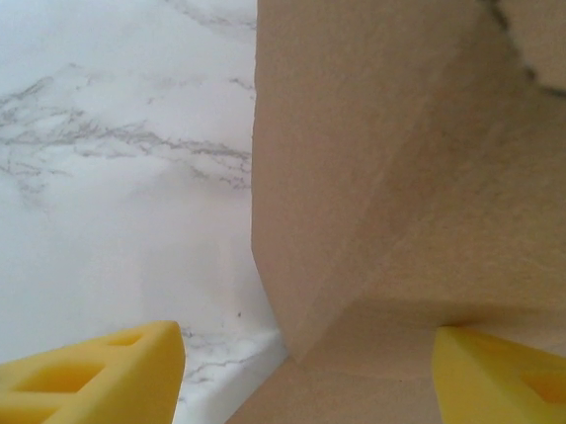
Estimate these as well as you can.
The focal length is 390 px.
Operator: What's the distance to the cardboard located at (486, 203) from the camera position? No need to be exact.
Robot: about 6 centimetres
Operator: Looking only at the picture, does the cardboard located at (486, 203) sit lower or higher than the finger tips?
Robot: higher
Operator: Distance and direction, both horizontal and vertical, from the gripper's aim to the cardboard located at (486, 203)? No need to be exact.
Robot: 3 centimetres right and 5 centimetres up
